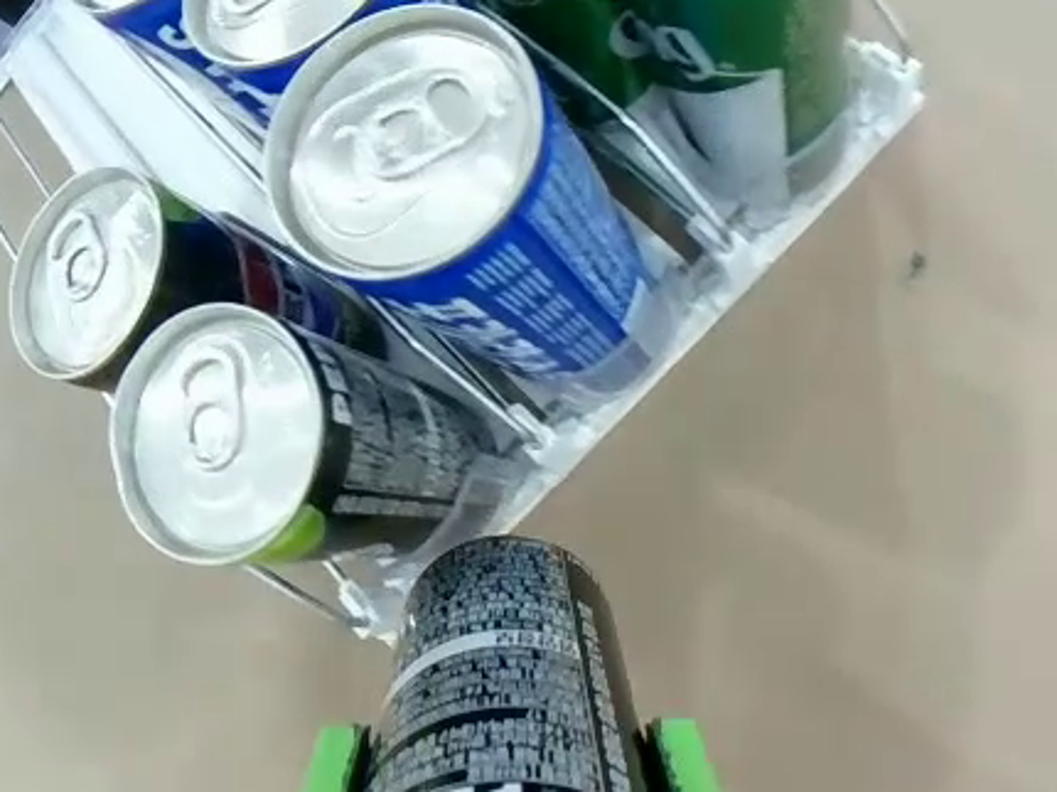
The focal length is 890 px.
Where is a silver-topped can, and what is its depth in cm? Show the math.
Location: (266, 443)
Endpoints: (243, 562), (334, 344)
Size in pixels = sqrt((334 - 243)**2 + (562 - 344)**2) = 236 px
True size ~ 4.7 cm
Depth = focal length * true size / size in pixels = 890 * 4.7 / 236 = 17.7 cm
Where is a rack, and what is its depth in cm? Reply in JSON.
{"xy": [151, 119], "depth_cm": 33.5}
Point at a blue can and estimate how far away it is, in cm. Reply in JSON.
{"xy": [436, 180], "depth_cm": 14.1}
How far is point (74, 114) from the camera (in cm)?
35.1
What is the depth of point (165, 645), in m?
0.321
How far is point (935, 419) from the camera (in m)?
0.243
